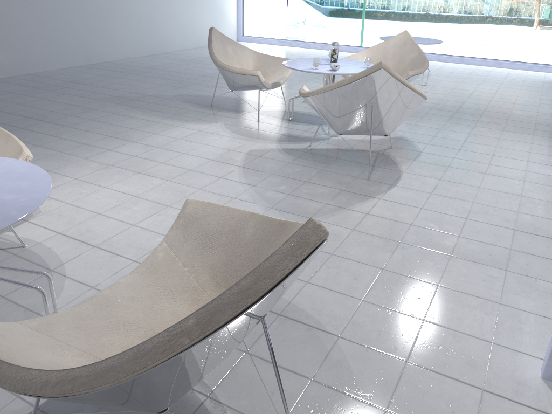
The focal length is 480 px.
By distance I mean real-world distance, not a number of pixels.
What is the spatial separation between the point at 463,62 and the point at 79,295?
7.88 metres

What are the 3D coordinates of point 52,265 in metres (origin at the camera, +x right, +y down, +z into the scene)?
(-1.00, 0.26, 2.13)

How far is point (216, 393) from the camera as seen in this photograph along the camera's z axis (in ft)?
4.92

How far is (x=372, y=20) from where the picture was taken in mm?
10170

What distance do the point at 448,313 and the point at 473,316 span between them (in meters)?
0.10

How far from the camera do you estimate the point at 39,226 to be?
8.02 ft

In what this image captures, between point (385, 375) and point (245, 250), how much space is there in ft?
2.07

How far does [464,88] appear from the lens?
6.17m

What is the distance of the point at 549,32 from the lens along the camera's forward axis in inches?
345

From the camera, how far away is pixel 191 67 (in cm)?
696

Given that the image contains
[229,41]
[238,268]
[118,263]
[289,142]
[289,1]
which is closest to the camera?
[238,268]

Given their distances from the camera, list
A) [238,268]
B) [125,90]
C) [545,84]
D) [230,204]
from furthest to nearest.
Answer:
[545,84] → [125,90] → [230,204] → [238,268]

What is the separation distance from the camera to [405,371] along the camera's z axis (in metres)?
1.61

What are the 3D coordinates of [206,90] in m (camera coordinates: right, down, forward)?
(-0.81, -1.36, 5.55)

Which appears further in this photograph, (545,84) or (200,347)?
(545,84)

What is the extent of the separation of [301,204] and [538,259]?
126 centimetres

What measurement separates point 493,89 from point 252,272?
6.20m

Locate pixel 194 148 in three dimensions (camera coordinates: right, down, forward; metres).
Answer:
(-0.62, -0.45, 3.65)

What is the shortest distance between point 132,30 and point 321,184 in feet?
18.7

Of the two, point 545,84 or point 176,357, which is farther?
point 545,84

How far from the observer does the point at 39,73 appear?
6132 millimetres

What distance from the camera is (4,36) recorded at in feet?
18.8

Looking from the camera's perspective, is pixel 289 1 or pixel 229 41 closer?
pixel 229 41
